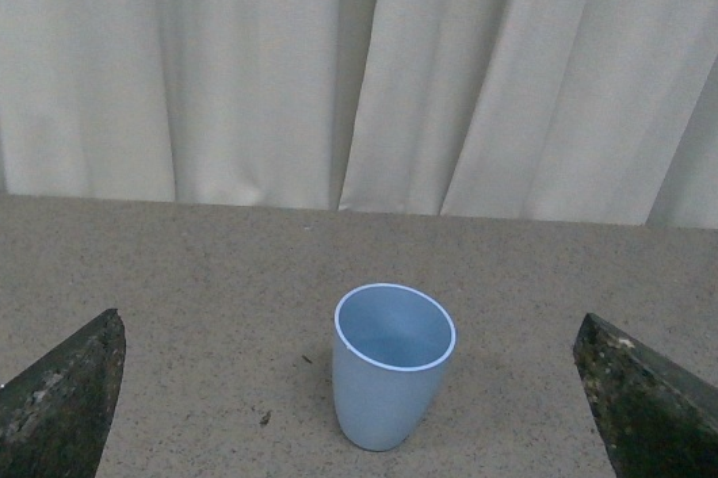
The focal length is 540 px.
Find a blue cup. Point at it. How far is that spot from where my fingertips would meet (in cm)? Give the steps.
Where the fingertips would meet: pixel (350, 328), depth ≈ 10.2 cm
Blue cup: pixel (394, 343), depth ≈ 40.4 cm
Forward = object depth − fingertip depth = 40.4 − 10.2 = 30.2 cm
Right of the fingertips ≈ 6.4 cm
Down from the fingertips ≈ 6.6 cm
Total distance = √(forward² + right² + down²) = √(30.2² + 6.4² + 6.6²) = 31.6 cm
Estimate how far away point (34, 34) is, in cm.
54.7
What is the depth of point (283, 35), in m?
0.551
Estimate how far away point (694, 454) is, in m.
0.073
